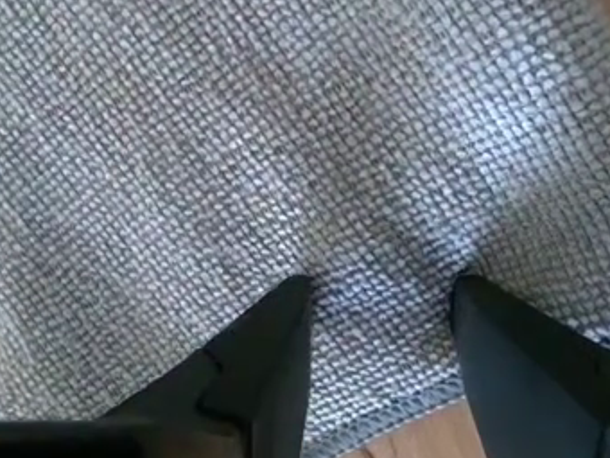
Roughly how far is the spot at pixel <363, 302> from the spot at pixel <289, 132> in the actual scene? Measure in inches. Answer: About 1.3 inches apart.
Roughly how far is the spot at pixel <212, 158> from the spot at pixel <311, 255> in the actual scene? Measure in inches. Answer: About 1.0 inches apart.
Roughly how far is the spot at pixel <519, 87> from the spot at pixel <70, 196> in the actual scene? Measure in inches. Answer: About 3.5 inches apart.
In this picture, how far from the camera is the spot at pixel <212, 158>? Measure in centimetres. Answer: 10.8 centimetres.
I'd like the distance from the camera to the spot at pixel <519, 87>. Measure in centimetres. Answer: Maybe 9.0 centimetres.
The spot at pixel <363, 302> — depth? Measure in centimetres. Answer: It's roughly 10.7 centimetres from the lens.
